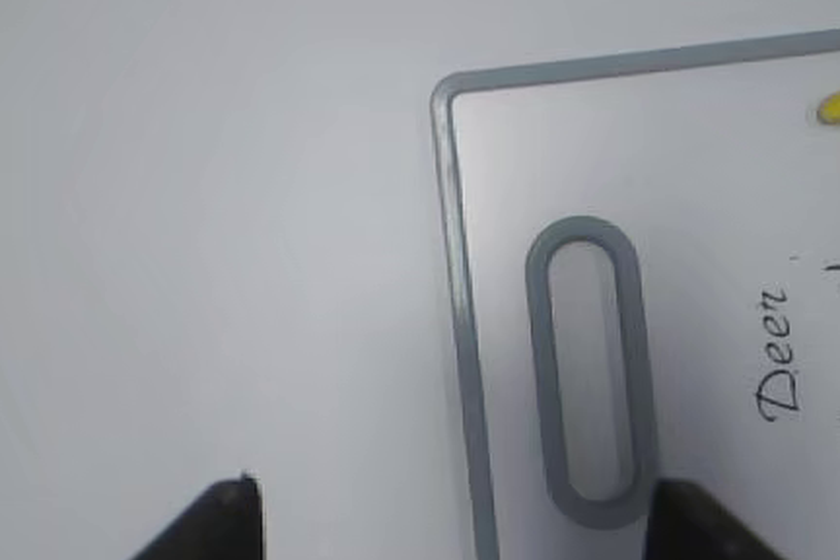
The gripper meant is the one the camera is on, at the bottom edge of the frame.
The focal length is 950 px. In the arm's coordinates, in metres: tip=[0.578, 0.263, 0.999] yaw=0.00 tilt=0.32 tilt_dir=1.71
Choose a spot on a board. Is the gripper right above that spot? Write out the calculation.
Board: at (675, 308)
Where the gripper would land: (471, 362)
Offset right in the image ≈ 0.072 m
Offset up in the image ≈ 0.021 m
Image right, in the arm's axes = (cos(yaw), sin(yaw)) = (cos(0.00), sin(0.00)) = (1.000, 0.000)
Image up, in the arm's axes = (-sin(yaw), cos(yaw)) = (0.000, 1.000)
Move = offset right * image right + offset up * image up = 0.072 * (1.000, 0.000) + 0.021 * (0.000, 1.000) = (0.072, 0.021) m
New position = tip + move = (0.578, 0.263) + (0.072, 0.021) = (0.650, 0.284) m
Length of the move = sqrt(0.072^2 + 0.021^2) = 0.075 m
Lined up (within 0.02 m)? 0.075 >= 0.02, so no
